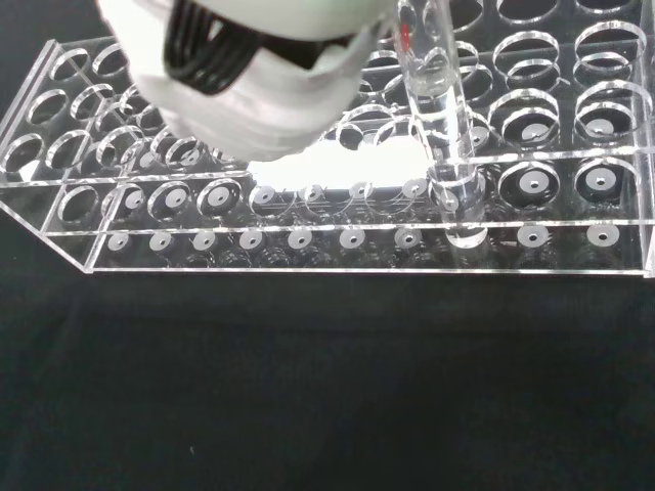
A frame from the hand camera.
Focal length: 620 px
How far away from the viewer does the surface at column 548, row 348 sit in inches? Digits only. Answer: 8.5
Checking: how far is the surface at column 243, row 428 from the rack @ column 307, row 256 in inches? Digits only. Answer: 2.9
The surface at column 243, row 428 is how far from the camera in inches? Digits only. Answer: 9.2
Tell me the distance from the viewpoint to the rack @ column 307, row 256. [inches] Digits only. Answer: 10.5
How much depth separates the surface at column 536, row 209 from the surface at column 63, row 440 in inches? Digits only. Answer: 1.9
Compute the depth of the surface at column 387, row 295 in camera coordinates. [inches] Digits only. Answer: 9.7
